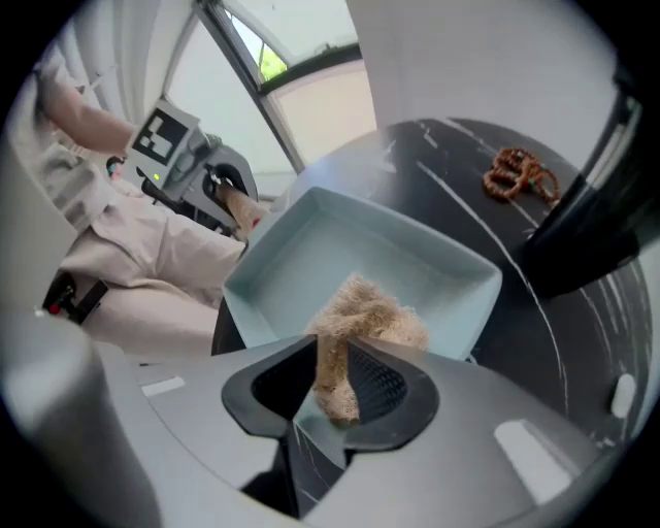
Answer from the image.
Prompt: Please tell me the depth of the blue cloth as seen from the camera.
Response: I don't see a blue cloth.

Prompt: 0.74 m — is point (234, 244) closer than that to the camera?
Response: yes

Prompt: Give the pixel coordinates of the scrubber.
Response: (372, 316)

